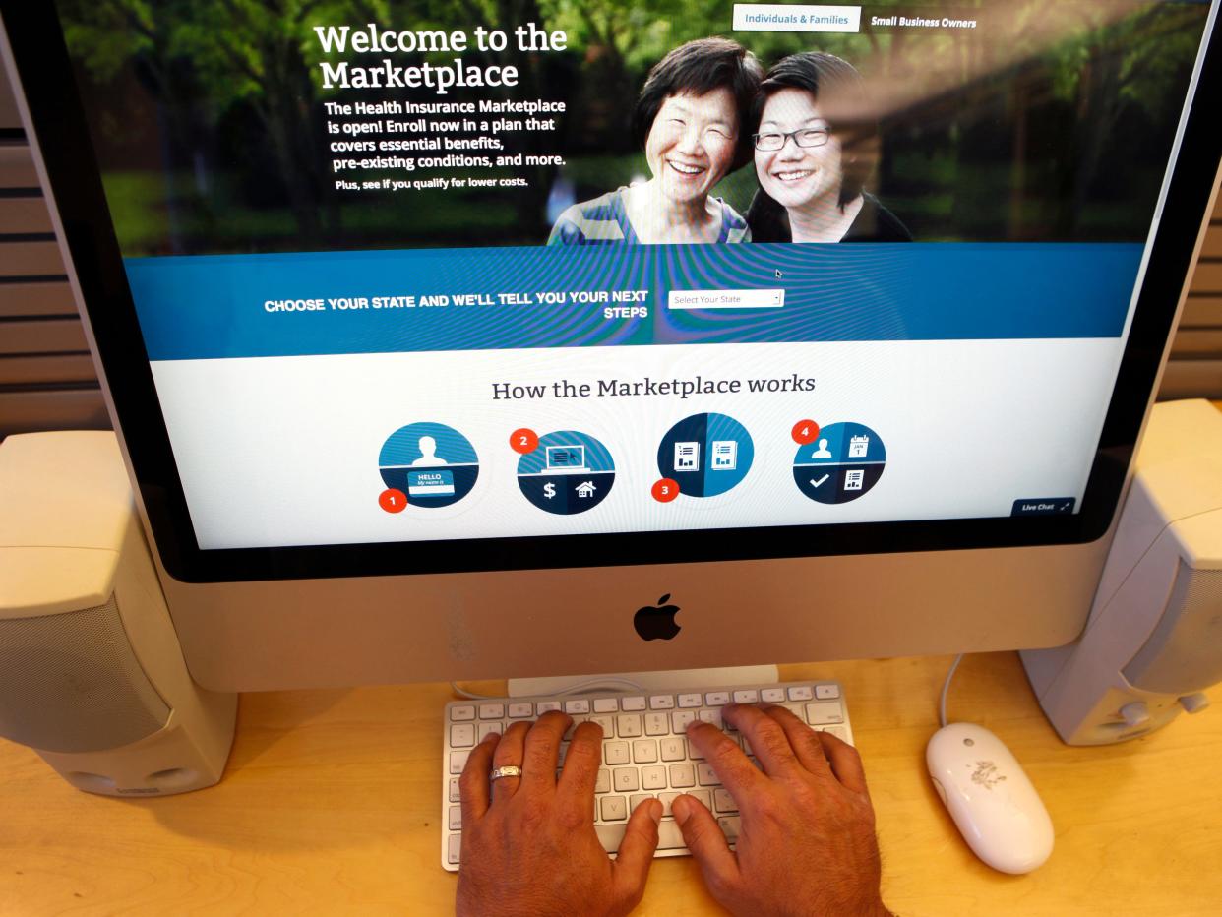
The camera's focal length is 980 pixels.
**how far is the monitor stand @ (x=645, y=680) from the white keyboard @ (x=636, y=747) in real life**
approx 0.069 metres

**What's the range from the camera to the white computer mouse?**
Approximately 0.637 metres.

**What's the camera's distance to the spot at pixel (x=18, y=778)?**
It's roughly 0.668 metres from the lens.

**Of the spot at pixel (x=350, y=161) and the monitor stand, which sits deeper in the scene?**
The monitor stand, I'd say.

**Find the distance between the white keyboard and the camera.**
Estimated at 0.665 metres.

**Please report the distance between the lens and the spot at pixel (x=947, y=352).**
Roughly 0.570 metres from the viewpoint.

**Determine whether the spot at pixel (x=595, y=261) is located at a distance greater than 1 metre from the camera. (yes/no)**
no

